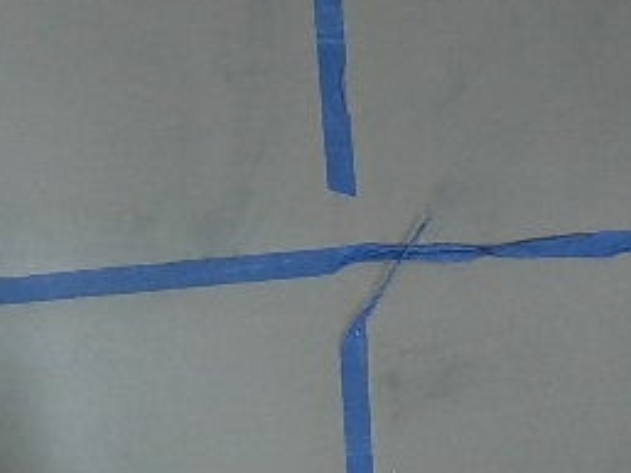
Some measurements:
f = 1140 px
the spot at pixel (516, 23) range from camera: 40 cm
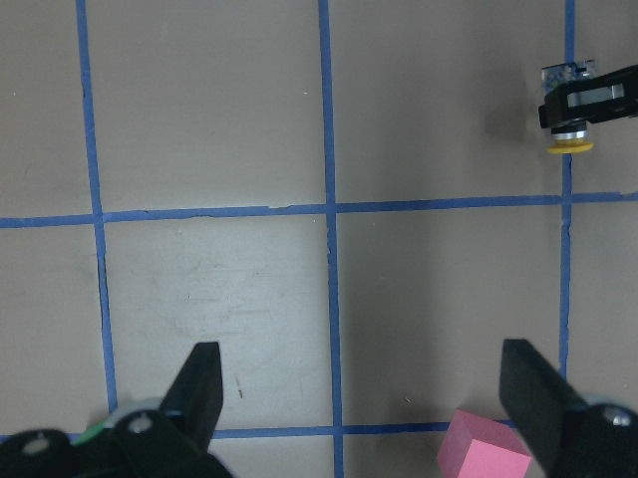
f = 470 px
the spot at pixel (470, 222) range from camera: 47 cm
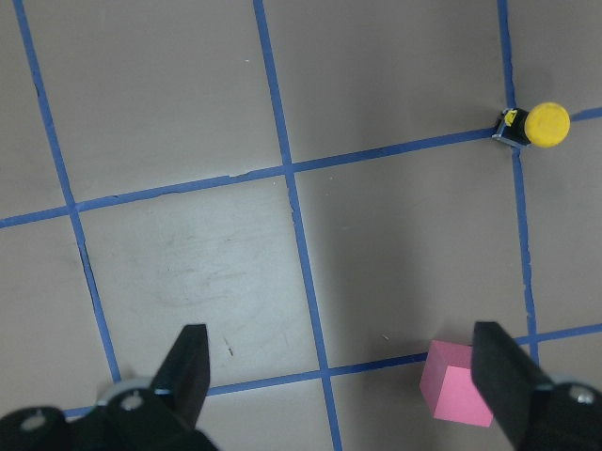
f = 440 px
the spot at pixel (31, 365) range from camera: 50 cm
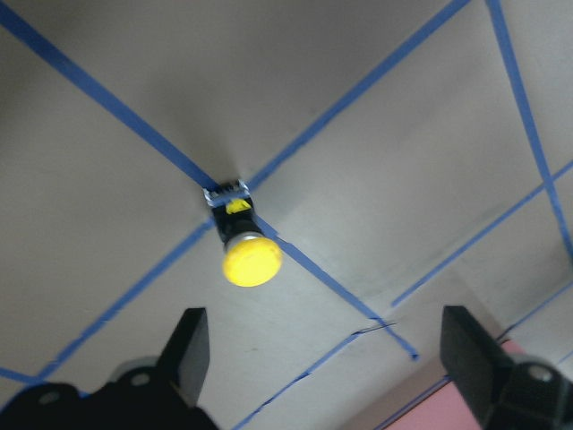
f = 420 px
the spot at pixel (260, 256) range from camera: 26 cm
